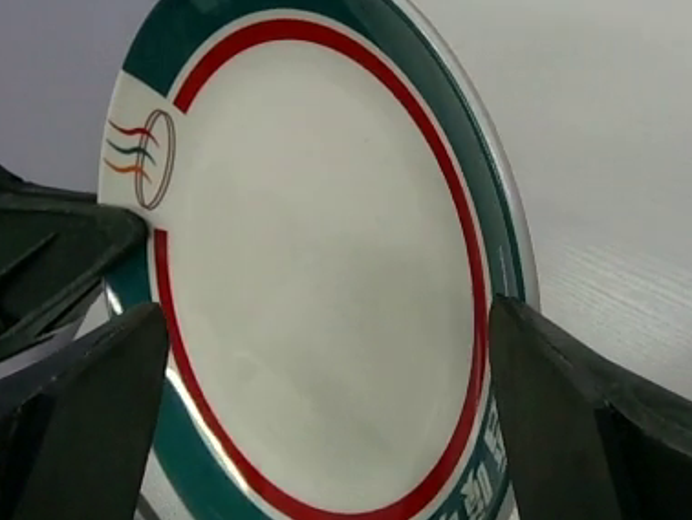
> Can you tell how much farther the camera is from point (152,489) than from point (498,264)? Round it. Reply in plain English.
From the viewpoint, point (152,489) is farther than point (498,264) by approximately 46 centimetres.
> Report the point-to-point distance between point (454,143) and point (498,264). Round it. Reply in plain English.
The 3D distance between point (454,143) and point (498,264) comes to 3 centimetres.
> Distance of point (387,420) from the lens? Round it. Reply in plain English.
The z-distance from the camera to point (387,420) is 21 centimetres.
